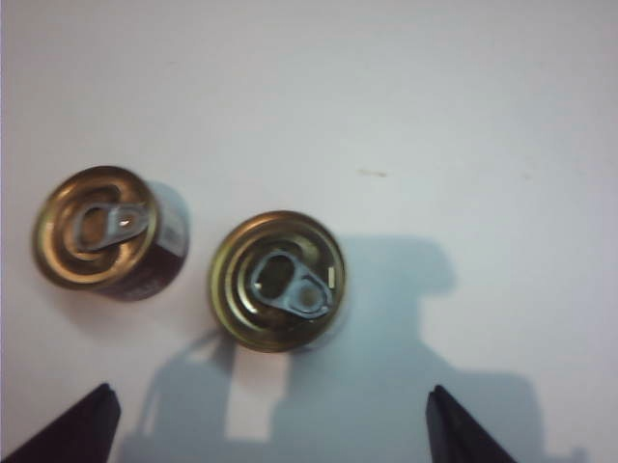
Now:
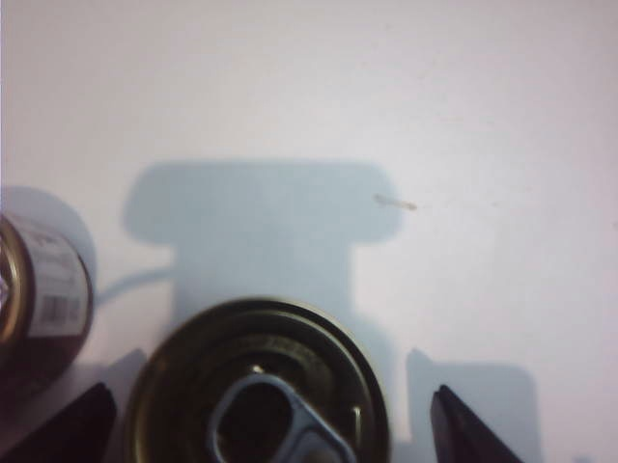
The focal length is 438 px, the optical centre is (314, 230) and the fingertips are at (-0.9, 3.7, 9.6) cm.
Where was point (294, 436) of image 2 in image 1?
[296, 281]
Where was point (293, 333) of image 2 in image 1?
[296, 230]
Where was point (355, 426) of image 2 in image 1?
[329, 276]
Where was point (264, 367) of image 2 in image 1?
[280, 248]
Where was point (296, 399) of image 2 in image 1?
[297, 262]
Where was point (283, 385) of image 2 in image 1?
[290, 256]
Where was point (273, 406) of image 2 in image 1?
[285, 267]
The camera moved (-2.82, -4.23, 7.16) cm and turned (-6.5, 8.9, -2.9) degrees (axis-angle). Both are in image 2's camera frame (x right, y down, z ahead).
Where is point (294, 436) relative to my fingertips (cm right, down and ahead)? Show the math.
Match in image 1: (296, 281)
Lens distortion: small
Without the rotation = (296, 281) rotated by (6.5, -8.9, 2.9) degrees = (226, 229)
Shift in y = 229 - 436 = -207 px
Pixels from centre = 229 - 230 = -1 px
Depth = (focal length * move down - pixels from centre * move ahead) / shift = (438 * (-4.23) - (-1) * 7.16) / (-207) = (-1852.74 - (-7.16)) / (-207) = -1845.58 / (-207) = 8.9 cm
Right of the camera = (x - centre x) * depth / focal length = (294 - 314) * 8.9 / 438 = -0.4 cm
Down from the camera = (y - centre y) * depth / focal length = (436 - 230) * 8.9 / 438 = 4.2 cm
Offset = (right, down, depth) - fingertips = (-0.4, 4.2, 8.9) - (-0.9, 3.7, 9.6) = (0.5, 0.5, -0.7) cm
Is that point where the fingertips would close? yes
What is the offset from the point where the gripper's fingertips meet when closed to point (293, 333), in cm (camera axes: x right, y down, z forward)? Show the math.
Match in image 1: (296, 230)
Lens distortion: small
Without the rotation = (296, 230) rotated by (6.5, -8.9, 2.9) degrees = (228, 177)
Shift in y = 177 - 333 = -156 px
Pixels from centre = 177 - 230 = -53 px
Depth = (focal length * move down - pixels from centre * move ahead) / shift = (438 * (-4.23) - (-53) * 7.16) / (-156) = (-1852.74 - (-379.48)) / (-156) = -1473.26 / (-156) = 9.4 cm
Right of the camera = (x - centre x) * depth / focal length = (293 - 314) * 9.4 / 438 = -0.5 cm
Down from the camera = (y - centre y) * depth / focal length = (333 - 230) * 9.4 / 438 = 2.2 cm
Offset = (right, down, depth) - fingertips = (-0.5, 2.2, 9.4) - (-0.9, 3.7, 9.6) = (0.4, -1.5, -0.2) cm
Is that point where the fingertips would close? maybe
